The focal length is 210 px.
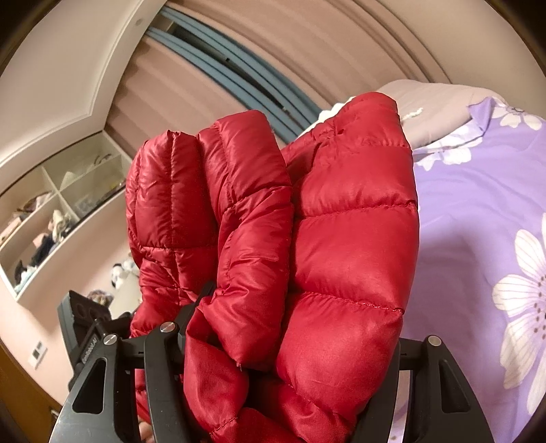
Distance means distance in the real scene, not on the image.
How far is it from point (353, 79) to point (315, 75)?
0.741 ft

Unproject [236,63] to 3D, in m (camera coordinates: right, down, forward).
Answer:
(-0.226, -1.065, 0.988)

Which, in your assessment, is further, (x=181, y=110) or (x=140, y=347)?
(x=181, y=110)

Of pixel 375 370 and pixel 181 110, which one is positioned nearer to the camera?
pixel 375 370

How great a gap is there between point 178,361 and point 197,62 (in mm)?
1577

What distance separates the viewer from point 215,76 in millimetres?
1049

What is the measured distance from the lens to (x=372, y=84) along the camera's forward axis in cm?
91.6

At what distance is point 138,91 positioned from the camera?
3.700ft

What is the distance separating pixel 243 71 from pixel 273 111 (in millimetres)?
350

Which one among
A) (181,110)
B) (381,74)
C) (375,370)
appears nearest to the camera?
(375,370)

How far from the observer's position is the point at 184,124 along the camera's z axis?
4.166ft

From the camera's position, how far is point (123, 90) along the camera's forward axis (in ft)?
3.66

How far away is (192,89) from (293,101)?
706mm

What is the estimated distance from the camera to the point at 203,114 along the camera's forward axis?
1.22m

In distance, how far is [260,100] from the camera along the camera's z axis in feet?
3.67

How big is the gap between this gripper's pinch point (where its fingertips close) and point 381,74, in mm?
1382

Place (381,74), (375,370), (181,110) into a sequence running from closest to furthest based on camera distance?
1. (375,370)
2. (381,74)
3. (181,110)

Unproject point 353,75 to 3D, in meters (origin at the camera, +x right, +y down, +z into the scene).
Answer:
(0.469, -0.928, 0.916)

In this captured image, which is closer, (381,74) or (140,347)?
(140,347)

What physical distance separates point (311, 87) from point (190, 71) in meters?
0.82

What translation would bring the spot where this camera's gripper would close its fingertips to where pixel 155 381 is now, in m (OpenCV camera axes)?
(-0.038, 0.010, -0.083)

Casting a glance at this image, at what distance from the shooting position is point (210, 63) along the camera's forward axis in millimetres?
1000

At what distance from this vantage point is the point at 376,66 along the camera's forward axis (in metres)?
0.84

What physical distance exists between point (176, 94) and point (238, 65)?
0.50 m

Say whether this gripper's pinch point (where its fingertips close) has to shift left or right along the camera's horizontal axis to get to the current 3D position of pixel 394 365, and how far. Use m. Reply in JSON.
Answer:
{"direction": "right", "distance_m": 0.040}

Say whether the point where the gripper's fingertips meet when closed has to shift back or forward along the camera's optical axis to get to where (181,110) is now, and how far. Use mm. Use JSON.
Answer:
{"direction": "forward", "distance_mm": 1086}

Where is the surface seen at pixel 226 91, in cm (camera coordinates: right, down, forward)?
(-29.9, -92.0, 111.2)
